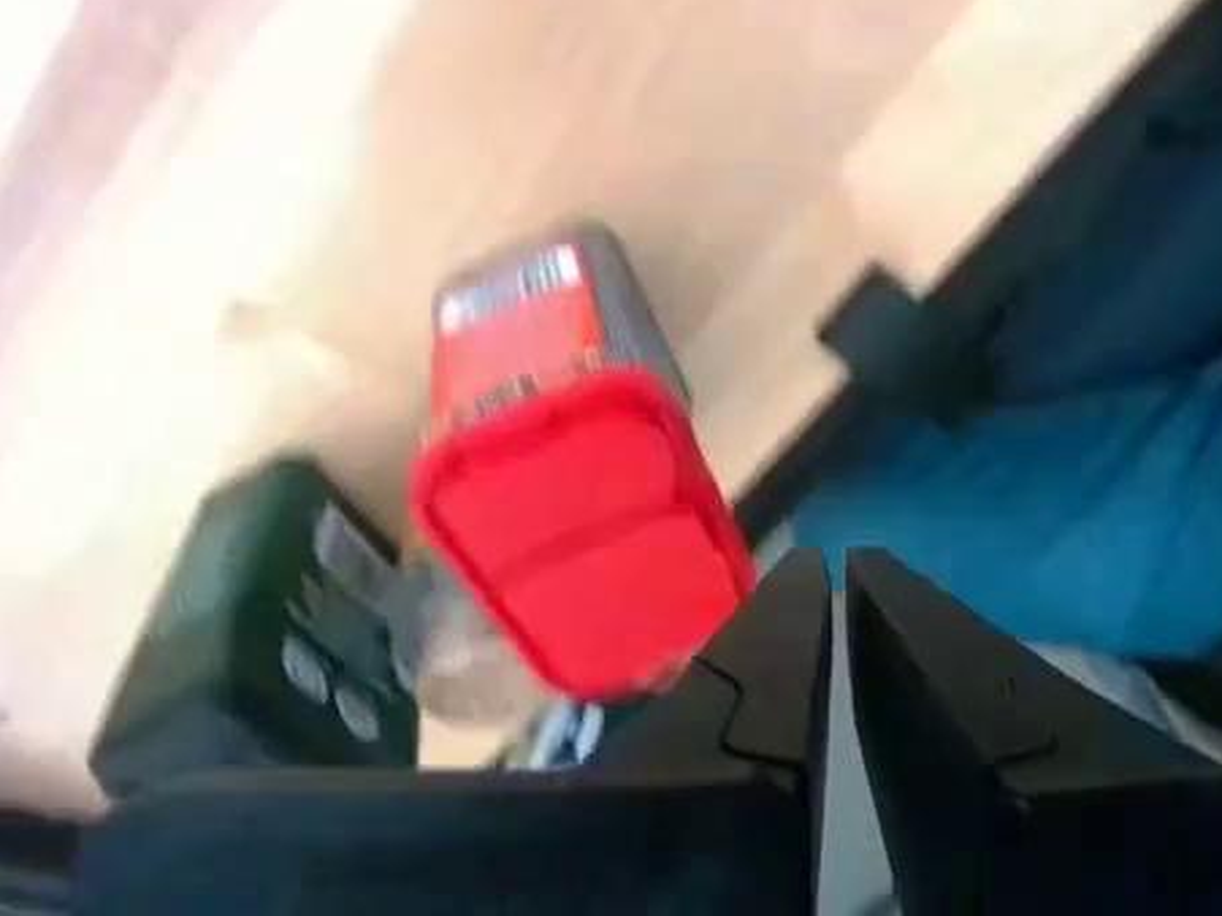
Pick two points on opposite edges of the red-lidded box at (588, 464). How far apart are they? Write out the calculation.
Actual size: about 4.8 cm
Endpoints: (422, 535), (689, 422)
Size in the image = sqrt((689 - 422)^2 + (535 - 422)^2) = 290 px
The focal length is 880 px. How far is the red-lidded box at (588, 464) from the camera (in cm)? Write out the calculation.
Distance from the camera = focal length * actual size / size in the image = 880 * 4.8 / 290 = 14.6 cm
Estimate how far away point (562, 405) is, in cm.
14.2
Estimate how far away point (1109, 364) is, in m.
0.577
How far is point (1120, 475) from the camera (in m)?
0.578
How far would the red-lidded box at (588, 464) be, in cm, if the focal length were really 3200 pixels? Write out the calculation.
Distance from the camera = focal length * actual size / size in the image = 3200 * 4.8 / 290 = 53.0 cm
